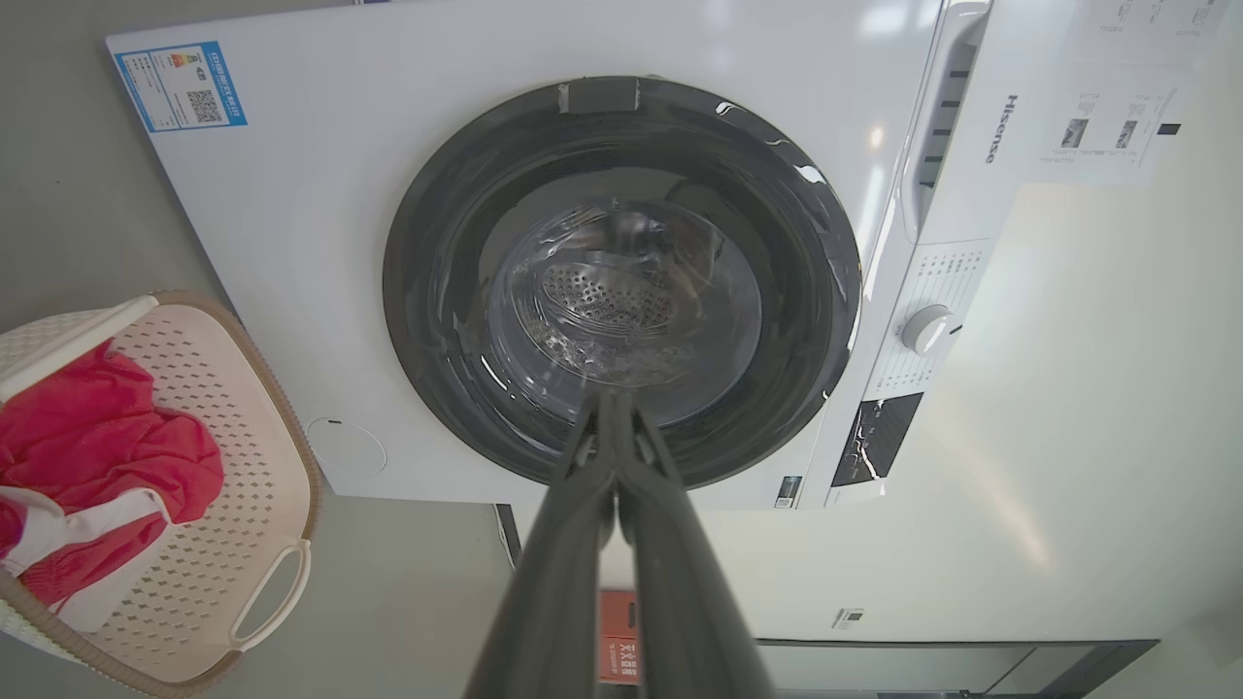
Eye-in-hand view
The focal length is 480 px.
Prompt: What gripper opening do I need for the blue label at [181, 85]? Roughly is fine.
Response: Roughly 7 cm.

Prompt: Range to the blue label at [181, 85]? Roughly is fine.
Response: 44 cm from the camera.

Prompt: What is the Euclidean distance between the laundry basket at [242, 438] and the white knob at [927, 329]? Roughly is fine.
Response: Roughly 78 cm in a straight line.

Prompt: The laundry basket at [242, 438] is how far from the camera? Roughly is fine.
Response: It's 50 cm away.

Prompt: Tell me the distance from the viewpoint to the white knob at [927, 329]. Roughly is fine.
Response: Roughly 56 cm from the viewpoint.

